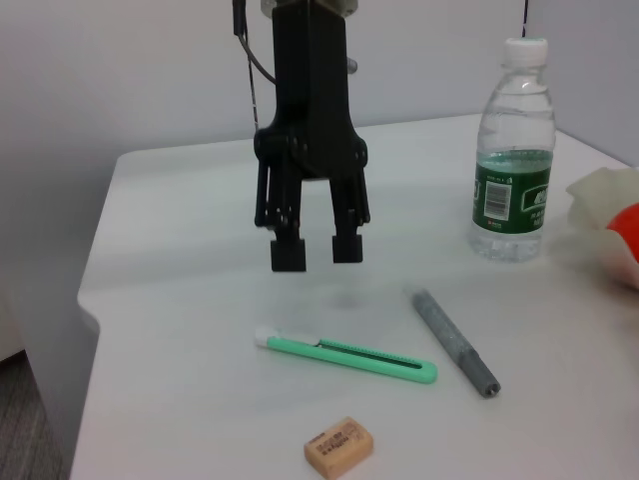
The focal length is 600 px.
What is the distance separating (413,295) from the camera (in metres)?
0.475

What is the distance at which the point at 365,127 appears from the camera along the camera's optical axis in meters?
0.904

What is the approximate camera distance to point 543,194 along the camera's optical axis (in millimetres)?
501

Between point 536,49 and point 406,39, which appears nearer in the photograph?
point 536,49

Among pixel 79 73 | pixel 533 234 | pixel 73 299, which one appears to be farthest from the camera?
pixel 73 299

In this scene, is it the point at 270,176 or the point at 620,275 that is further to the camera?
the point at 620,275

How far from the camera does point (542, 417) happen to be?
1.173 feet

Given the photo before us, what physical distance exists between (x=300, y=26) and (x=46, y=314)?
0.756m

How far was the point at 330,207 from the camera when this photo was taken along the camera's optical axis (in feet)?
2.128

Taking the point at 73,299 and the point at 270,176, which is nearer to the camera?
the point at 270,176

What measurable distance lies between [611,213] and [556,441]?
260 millimetres

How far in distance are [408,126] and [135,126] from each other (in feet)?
1.289

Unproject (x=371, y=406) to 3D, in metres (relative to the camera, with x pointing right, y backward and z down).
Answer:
(0.028, -0.371, 0.101)

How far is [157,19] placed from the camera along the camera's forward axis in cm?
79.7

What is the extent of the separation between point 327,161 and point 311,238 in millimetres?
207

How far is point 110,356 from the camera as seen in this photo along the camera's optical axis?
42.9 cm

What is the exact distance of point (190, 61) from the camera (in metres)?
0.829

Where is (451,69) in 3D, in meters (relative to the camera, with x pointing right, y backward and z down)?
(0.187, -0.907, -0.256)

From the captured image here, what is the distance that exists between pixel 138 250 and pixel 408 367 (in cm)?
30.5

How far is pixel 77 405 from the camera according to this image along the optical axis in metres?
1.036

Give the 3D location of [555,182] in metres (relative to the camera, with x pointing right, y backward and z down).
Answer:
(0.257, -0.683, -0.066)

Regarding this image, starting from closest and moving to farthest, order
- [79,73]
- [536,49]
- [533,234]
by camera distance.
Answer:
[536,49] < [533,234] < [79,73]

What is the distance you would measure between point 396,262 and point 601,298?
0.164 meters
